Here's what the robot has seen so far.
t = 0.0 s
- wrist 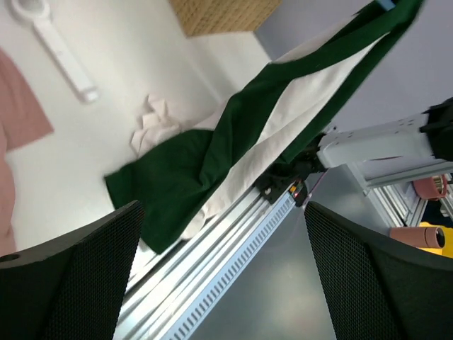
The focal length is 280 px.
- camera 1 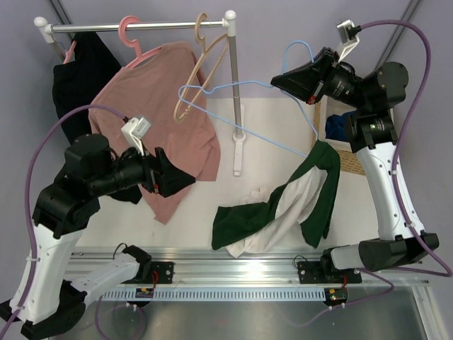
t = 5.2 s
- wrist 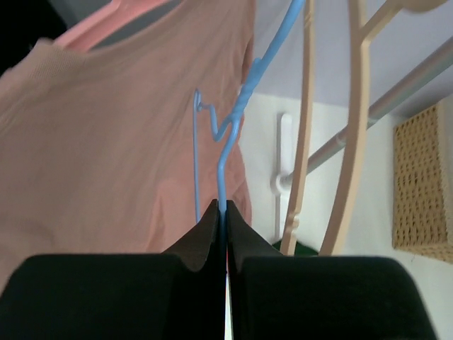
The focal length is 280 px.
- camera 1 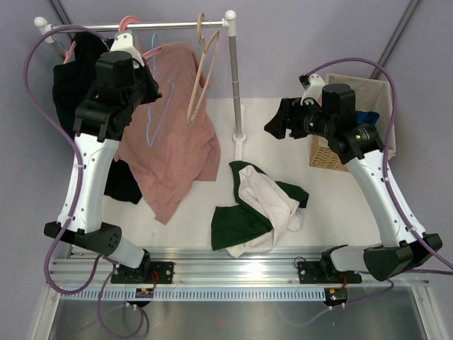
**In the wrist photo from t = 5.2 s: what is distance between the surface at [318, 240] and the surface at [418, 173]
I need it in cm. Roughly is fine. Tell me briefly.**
Approximately 29 centimetres.

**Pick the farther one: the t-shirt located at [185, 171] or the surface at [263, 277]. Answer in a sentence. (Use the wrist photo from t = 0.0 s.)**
That's the surface at [263, 277].

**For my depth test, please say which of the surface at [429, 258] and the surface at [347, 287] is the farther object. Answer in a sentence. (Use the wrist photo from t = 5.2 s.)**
The surface at [429, 258] is the more distant one.

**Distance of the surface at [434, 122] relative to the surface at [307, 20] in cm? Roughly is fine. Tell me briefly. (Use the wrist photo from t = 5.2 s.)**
Looks like 48 centimetres.

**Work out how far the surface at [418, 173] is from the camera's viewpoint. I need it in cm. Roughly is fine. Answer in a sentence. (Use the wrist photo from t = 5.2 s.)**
It's 65 centimetres away.

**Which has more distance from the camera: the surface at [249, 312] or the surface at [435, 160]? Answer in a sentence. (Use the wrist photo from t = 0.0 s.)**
It's the surface at [435, 160].

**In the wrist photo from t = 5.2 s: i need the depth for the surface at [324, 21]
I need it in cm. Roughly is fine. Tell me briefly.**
50 centimetres from the camera.

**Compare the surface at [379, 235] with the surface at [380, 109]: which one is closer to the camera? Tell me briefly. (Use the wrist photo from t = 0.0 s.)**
Should be the surface at [379, 235].

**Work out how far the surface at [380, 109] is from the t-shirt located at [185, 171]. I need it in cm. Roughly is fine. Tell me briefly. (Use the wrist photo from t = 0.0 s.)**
Around 61 centimetres.

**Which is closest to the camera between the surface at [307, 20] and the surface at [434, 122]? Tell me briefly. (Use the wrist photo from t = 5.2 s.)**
The surface at [307, 20], by the look of it.

